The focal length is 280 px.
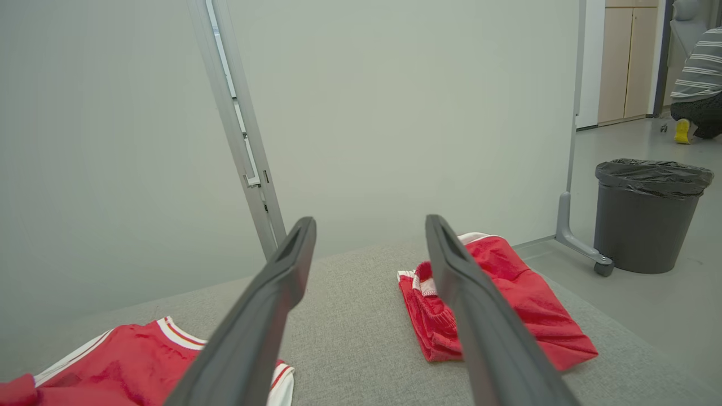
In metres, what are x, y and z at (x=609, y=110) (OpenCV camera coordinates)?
(2.809, -1.032, 2.998)

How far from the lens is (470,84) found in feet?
2.56

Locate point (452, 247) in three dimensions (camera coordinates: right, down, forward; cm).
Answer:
(3.1, 1.5, 9.2)

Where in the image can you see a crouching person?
[696,84]

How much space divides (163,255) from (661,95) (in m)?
4.67

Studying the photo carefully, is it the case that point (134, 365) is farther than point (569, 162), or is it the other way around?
point (569, 162)

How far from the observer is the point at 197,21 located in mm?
606

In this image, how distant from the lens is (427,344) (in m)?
0.27

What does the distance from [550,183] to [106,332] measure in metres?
1.18

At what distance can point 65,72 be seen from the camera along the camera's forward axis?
1.879ft

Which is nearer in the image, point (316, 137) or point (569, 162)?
point (316, 137)

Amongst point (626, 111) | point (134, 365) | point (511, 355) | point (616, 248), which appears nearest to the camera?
point (511, 355)

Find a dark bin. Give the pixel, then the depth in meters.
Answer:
[649, 215], 0.786 meters

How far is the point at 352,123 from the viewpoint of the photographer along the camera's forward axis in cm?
74.4

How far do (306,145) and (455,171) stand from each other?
45.1 cm

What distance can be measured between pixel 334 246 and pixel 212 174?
0.38 m

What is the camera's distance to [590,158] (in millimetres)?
2151

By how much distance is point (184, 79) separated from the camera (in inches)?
24.78

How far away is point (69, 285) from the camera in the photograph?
687 millimetres
